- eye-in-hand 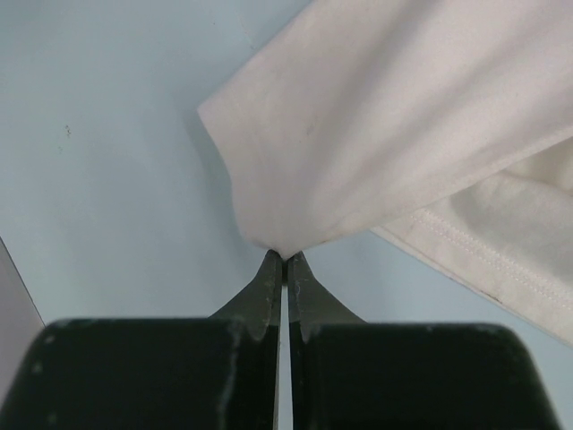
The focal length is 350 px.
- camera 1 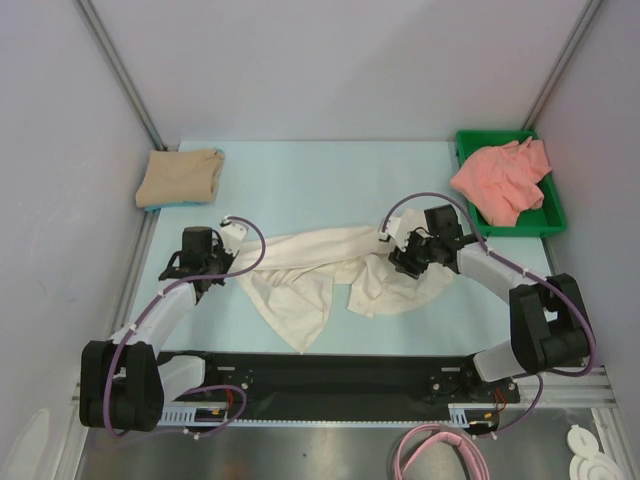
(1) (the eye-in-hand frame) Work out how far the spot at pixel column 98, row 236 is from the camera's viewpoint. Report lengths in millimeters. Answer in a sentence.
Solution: The estimated depth of the spot at pixel column 98, row 236 from the camera is 237 millimetres.
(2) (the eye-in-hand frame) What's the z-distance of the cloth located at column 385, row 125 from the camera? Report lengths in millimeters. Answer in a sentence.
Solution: The z-distance from the camera to the cloth located at column 385, row 125 is 154 millimetres.
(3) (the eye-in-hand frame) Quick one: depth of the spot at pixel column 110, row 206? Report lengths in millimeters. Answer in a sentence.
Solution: The spot at pixel column 110, row 206 has a depth from the camera of 229 millimetres.
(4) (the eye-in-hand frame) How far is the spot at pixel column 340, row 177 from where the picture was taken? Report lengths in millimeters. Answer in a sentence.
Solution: The range from the camera to the spot at pixel column 340, row 177 is 159 millimetres.
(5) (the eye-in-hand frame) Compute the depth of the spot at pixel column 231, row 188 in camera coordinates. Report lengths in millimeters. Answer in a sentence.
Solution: The spot at pixel column 231, row 188 lies at roughly 202 millimetres from the camera.
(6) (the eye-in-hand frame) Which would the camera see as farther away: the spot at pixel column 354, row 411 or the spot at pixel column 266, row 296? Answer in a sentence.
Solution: Between the spot at pixel column 354, row 411 and the spot at pixel column 266, row 296, the more distant from the lens is the spot at pixel column 266, row 296.
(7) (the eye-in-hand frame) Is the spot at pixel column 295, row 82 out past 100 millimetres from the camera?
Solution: Yep.
